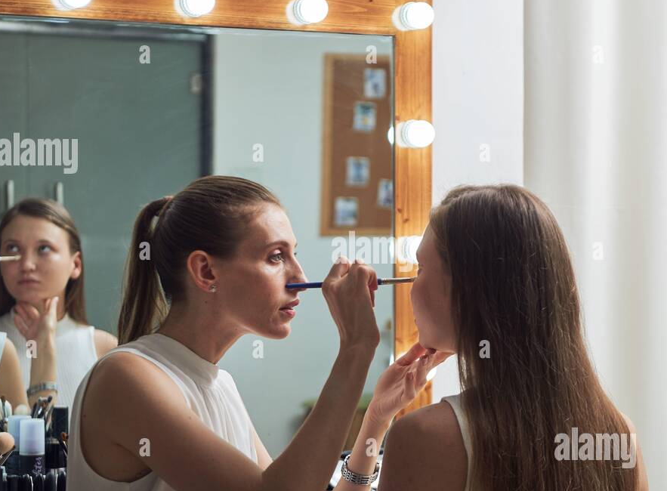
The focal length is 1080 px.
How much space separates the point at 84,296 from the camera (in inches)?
73.0

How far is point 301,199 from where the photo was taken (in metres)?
2.00

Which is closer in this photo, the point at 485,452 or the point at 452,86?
the point at 485,452

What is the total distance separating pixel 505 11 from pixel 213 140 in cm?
66

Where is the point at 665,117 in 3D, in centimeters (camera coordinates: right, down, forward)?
(67, -26, 218)

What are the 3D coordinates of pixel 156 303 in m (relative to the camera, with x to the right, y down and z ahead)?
(-0.24, 0.08, 1.45)

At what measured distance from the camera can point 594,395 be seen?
1170mm

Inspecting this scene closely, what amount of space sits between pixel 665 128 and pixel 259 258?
1126 mm

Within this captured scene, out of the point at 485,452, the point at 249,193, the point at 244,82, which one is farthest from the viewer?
the point at 244,82

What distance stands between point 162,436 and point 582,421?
1.51ft

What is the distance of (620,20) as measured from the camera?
2189 millimetres

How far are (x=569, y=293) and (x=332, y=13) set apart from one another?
99 cm

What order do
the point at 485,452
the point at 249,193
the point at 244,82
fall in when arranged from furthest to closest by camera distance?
the point at 244,82 → the point at 249,193 → the point at 485,452

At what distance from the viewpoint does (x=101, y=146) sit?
6.14 ft

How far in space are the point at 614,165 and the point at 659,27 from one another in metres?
0.30

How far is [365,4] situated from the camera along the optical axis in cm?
204

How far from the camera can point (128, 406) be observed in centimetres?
121

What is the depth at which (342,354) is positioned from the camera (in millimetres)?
1216

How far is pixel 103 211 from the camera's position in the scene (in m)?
1.86

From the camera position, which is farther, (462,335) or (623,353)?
(623,353)

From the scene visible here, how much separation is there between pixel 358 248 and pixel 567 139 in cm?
47

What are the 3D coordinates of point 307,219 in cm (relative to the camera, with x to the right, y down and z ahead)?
(-5, -5, 200)

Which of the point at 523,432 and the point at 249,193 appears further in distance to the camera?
the point at 249,193
